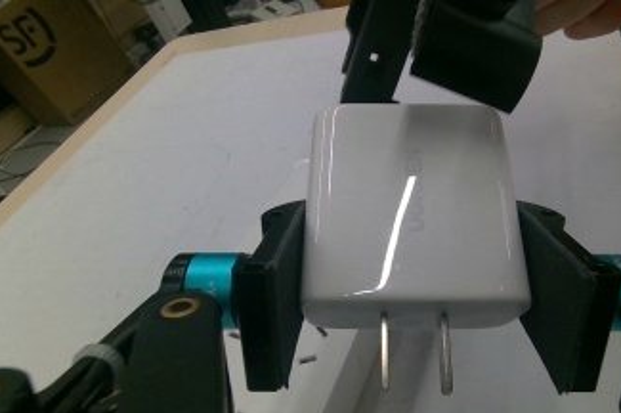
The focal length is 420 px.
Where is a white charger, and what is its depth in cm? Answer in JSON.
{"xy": [413, 260], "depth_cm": 7.7}
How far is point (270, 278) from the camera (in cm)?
6.6
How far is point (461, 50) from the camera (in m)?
0.100
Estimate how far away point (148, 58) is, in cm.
247.2
